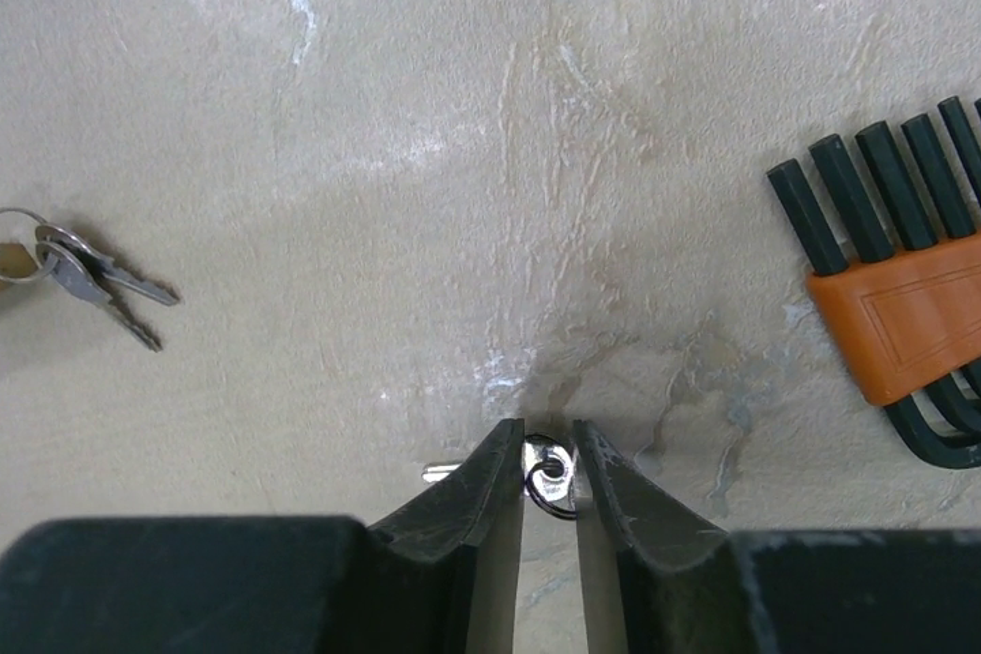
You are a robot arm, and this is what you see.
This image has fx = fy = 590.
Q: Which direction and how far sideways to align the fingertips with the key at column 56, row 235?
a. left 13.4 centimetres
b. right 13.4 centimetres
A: a. left 13.4 centimetres
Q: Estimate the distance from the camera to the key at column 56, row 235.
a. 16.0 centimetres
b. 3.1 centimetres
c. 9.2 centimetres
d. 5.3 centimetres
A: a. 16.0 centimetres
